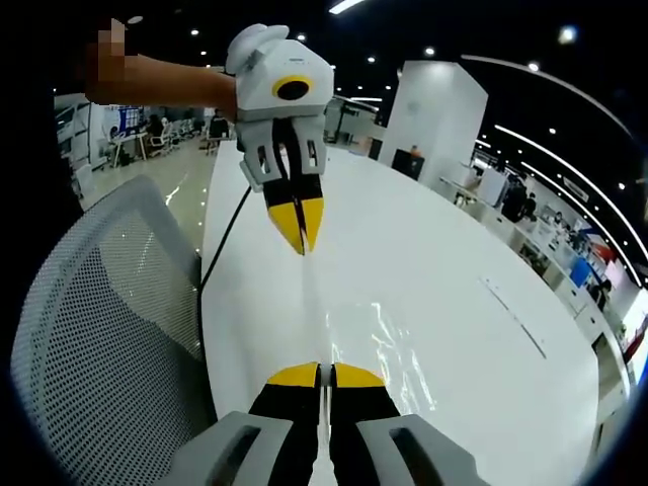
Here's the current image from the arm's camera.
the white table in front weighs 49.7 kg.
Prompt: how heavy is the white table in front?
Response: 49.7 kg

Prompt: Are the camera and the point at [390, 349] more than 600 mm apart? Return JSON.
Response: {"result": false}

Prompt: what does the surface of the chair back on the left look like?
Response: it has a fine mesh texture full of tiny holes.

Prompt: How far is the spot at pixel [321, 277] from the point at [390, 349]? Use mm. Return JSON.
Response: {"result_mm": 151}

Prompt: What is the distance between the camera and the spot at pixel [219, 253]? Use mm. Return JSON.
Response: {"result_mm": 313}

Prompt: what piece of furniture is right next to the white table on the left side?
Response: chair

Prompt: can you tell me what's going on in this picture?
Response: a hand-held gripper with yellow tips is held over a long white table in an office, with another matching gripper at the bottom edge of the view.

